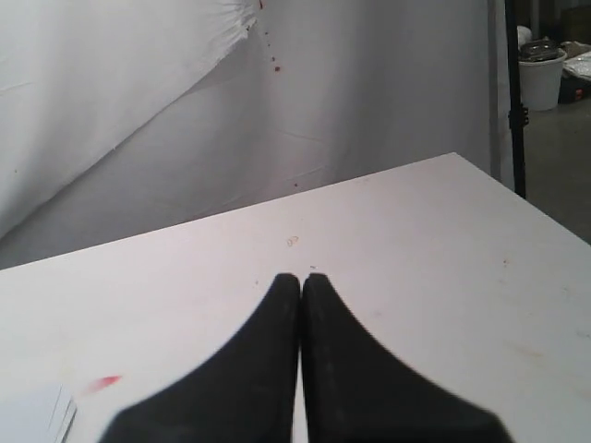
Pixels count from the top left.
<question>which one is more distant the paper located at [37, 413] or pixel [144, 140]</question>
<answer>pixel [144, 140]</answer>
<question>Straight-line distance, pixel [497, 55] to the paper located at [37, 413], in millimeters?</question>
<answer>932</answer>
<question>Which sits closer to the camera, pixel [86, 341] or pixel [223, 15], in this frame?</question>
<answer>pixel [86, 341]</answer>
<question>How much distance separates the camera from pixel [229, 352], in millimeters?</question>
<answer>77</answer>
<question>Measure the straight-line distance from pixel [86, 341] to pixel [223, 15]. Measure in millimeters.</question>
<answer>573</answer>
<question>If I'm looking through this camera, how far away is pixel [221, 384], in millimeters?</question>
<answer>65</answer>
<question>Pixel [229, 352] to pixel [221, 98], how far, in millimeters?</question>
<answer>823</answer>
